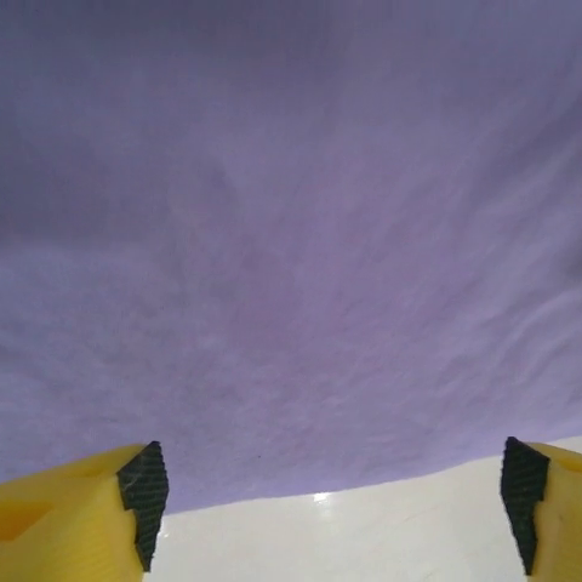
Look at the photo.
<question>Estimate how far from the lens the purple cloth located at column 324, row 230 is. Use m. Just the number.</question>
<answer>0.166</answer>
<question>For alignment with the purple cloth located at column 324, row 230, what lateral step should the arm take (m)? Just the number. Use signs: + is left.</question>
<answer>0.002</answer>
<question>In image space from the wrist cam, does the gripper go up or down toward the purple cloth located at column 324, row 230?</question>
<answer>up</answer>
